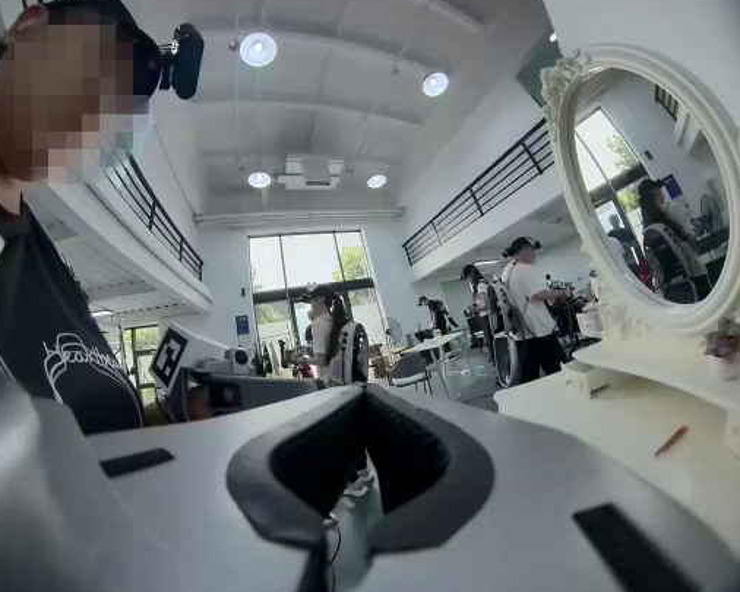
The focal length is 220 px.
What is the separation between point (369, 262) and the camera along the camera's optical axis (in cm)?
647.8

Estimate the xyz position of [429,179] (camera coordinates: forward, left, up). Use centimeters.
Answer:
(538.3, -161.8, 314.3)

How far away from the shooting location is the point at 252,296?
16.715 ft

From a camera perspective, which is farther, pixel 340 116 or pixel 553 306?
pixel 340 116

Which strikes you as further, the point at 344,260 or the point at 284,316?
the point at 344,260

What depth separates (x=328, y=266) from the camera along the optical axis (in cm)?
620.3

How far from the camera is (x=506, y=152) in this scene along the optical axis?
334.7cm

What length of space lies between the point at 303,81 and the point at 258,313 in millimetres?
5193

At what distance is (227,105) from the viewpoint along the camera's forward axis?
9.546 feet

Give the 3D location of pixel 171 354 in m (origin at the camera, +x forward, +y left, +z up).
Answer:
(0.174, 0.196, -0.062)

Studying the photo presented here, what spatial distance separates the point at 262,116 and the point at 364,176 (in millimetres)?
3118

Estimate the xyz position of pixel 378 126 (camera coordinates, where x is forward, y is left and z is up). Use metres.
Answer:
(4.310, -0.201, 3.945)

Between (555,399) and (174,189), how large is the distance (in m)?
6.073

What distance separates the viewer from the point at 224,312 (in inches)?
186.25

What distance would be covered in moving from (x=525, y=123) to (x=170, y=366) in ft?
17.035

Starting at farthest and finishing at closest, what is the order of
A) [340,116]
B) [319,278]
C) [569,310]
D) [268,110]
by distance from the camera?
[319,278] → [340,116] → [268,110] → [569,310]

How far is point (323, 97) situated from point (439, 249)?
14.614 ft

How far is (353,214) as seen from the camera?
20.553 feet

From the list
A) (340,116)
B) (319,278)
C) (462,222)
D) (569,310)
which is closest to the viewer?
(569,310)

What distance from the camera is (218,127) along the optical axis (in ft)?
10.727

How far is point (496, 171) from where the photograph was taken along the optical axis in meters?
3.708

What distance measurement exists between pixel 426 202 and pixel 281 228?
4.100 metres

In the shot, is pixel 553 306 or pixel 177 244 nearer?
pixel 553 306
